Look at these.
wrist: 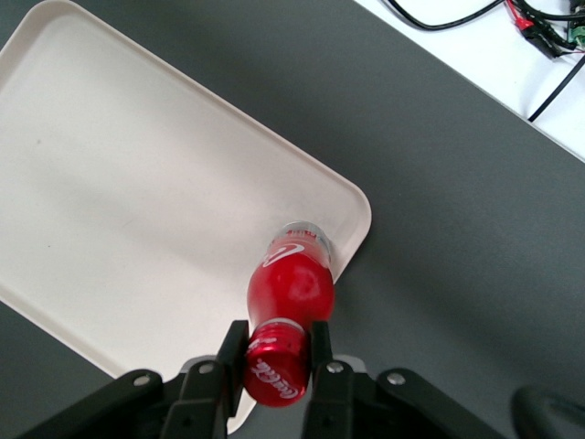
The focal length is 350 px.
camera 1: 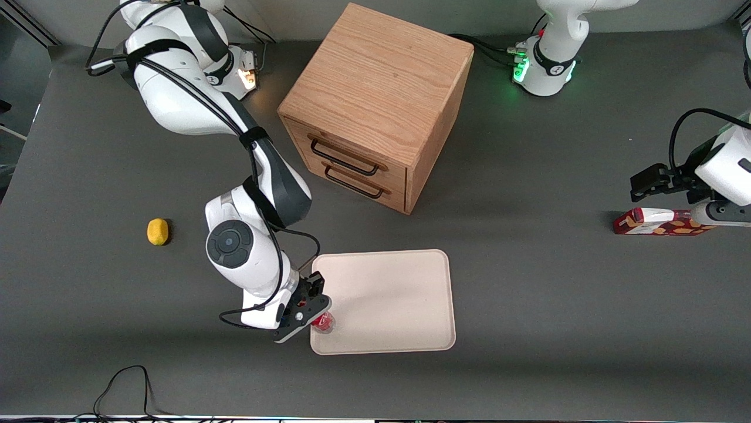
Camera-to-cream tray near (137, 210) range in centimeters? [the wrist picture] roughly 33.2 centimeters
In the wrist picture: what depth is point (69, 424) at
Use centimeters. roughly 8.5 centimeters
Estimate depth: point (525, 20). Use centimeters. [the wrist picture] roughly 34.0 centimeters
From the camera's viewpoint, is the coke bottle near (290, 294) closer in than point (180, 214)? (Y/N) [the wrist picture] Y
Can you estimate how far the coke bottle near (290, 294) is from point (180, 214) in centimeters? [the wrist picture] roughly 19.7 centimeters
